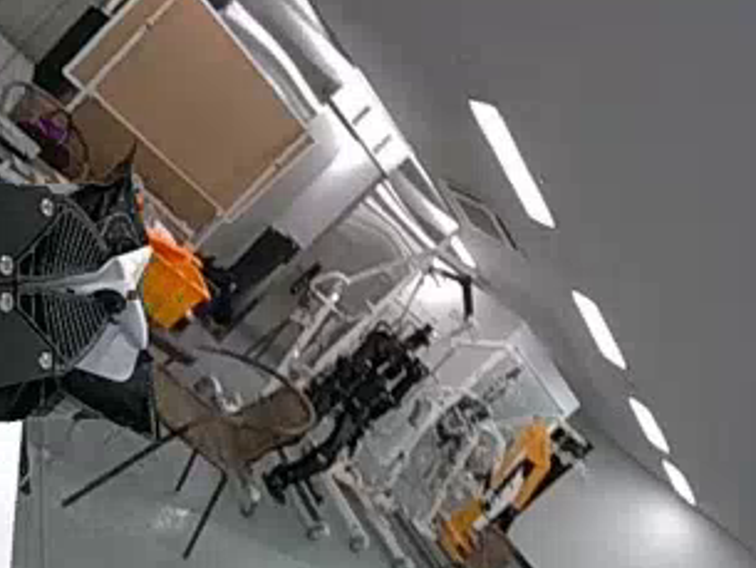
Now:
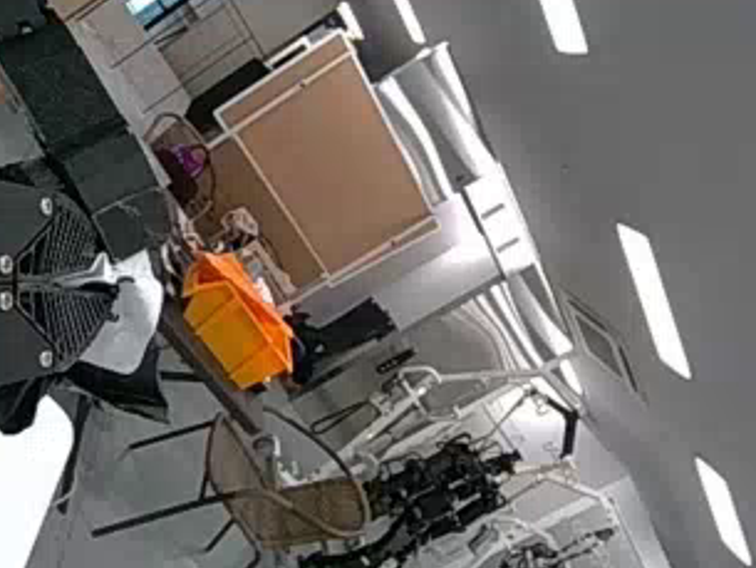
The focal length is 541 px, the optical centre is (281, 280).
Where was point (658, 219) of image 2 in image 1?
[501, 84]
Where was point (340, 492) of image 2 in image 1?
[285, 400]
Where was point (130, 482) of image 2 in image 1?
[85, 451]
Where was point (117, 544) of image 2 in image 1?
[89, 506]
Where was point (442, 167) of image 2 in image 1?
[305, 82]
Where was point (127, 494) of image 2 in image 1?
[86, 462]
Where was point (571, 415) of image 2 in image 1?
[465, 281]
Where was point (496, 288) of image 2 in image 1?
[381, 188]
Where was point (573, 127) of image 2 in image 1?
[414, 18]
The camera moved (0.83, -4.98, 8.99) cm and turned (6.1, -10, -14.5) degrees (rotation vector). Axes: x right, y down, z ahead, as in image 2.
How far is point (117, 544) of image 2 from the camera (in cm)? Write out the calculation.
Same point in image 1: (89, 506)
Lens distortion: small
With the camera's turn undone = (89, 506) rotated by (-6.1, 10, 14.5) degrees = (127, 518)
Parallax in y = 518 - 544 = -26 px
Pixels from centre = 518 - 280 = 238 px
Depth = (focal length * move down - pixels from centre * move ahead) / parallax = (541 * (-4.98) - 238 * 8.99) / (-26) = (-2694.18 - 2139.62) / (-26) = -4833.8 / (-26) = 185.9 cm
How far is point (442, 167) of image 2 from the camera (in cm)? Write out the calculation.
Same point in image 1: (305, 82)
Lens distortion: small
With the camera's turn undone = (305, 82) rotated by (-6.1, 10, 14.5) degrees = (440, 164)
Parallax in y = 164 - 167 = -3 px, too small to triangulate
Depth by eye: about 425.8 cm
